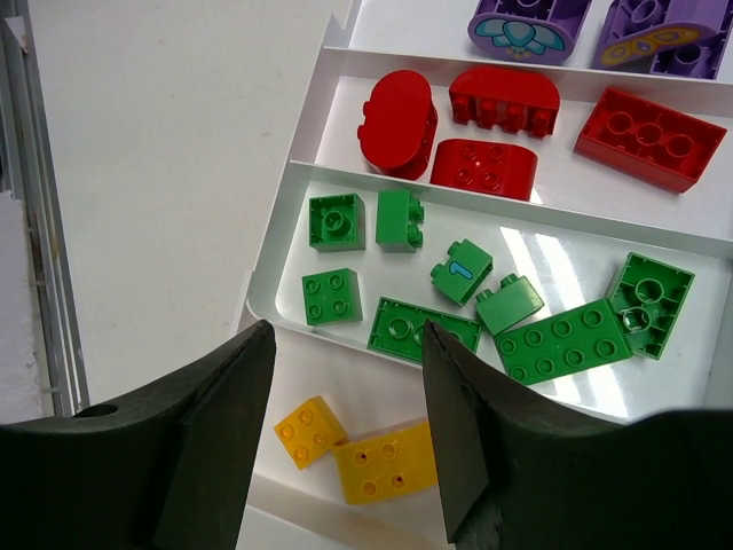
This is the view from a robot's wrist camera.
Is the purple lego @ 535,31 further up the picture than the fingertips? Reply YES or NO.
YES.
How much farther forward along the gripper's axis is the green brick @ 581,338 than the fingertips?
4.2 cm in the pointing direction.
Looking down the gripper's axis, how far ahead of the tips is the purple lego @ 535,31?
About 18.9 cm along the axis.
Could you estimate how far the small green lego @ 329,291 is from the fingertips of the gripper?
13.4 cm away.
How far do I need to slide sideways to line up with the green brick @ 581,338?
11.7 cm right.
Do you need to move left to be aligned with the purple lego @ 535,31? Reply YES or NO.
NO.
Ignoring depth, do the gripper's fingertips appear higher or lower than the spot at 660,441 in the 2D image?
In the 2D image, the gripper's fingertips appear higher than the spot at 660,441.
